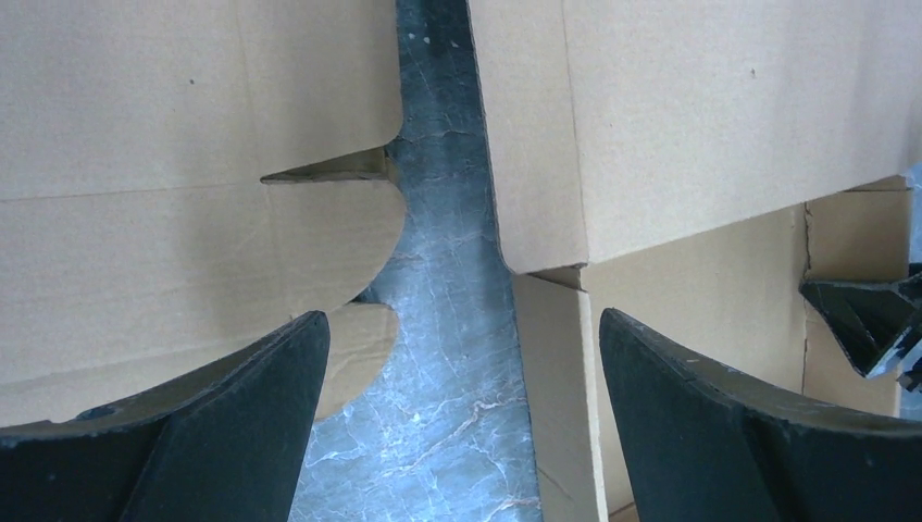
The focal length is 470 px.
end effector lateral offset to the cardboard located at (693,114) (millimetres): right by 100
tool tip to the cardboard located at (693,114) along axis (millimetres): 97
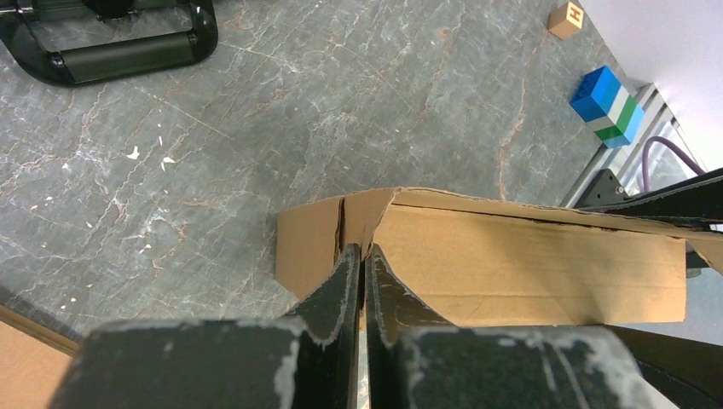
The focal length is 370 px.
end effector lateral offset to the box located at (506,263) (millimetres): right by 77
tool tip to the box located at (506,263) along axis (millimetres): 21
